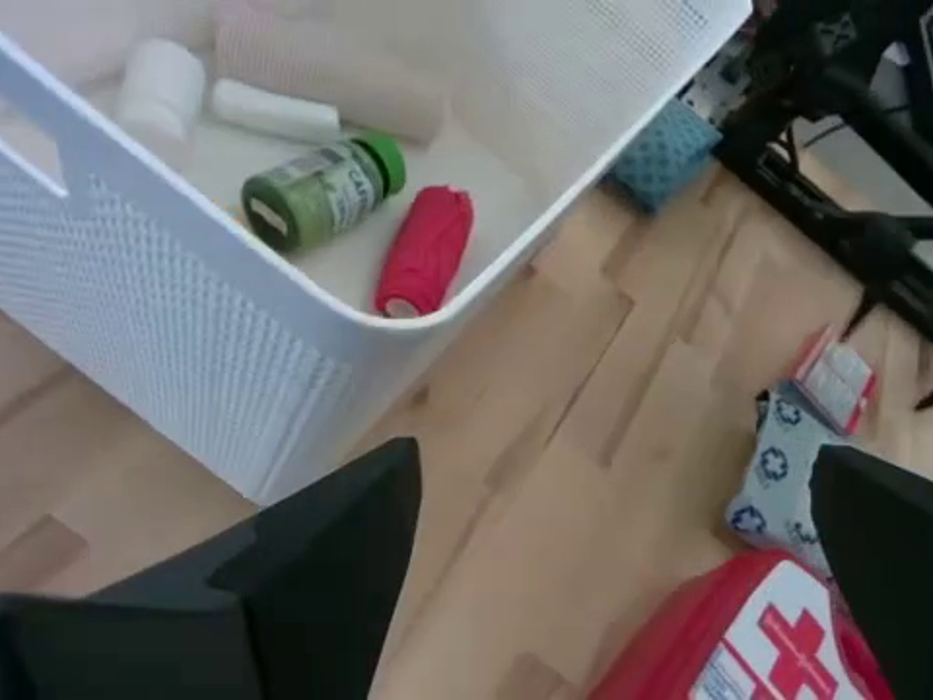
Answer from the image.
What's the left/right, up/down, in/out move that gets the jaws onto the green bottle near (x=319, y=189) (millimetres)? Just the number. Use signs: + is right and up and forward.
(-158, 21, 298)
What's the distance between the gripper's fingertips and the red roll near (x=422, y=249) (millimetres)? Just the number.
326
